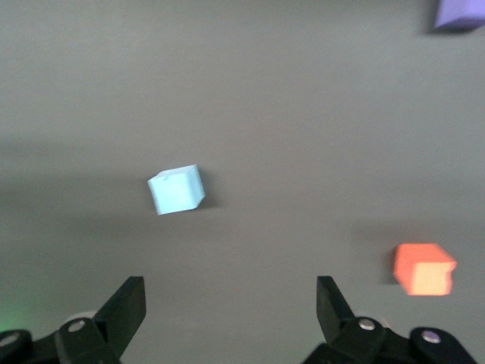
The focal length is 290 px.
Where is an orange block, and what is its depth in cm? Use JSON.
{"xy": [423, 265], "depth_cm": 47.3}
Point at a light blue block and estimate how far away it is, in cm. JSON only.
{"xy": [177, 189], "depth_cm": 45.6}
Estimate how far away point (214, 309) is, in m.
0.588
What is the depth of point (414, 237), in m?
0.523
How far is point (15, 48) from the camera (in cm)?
46.3
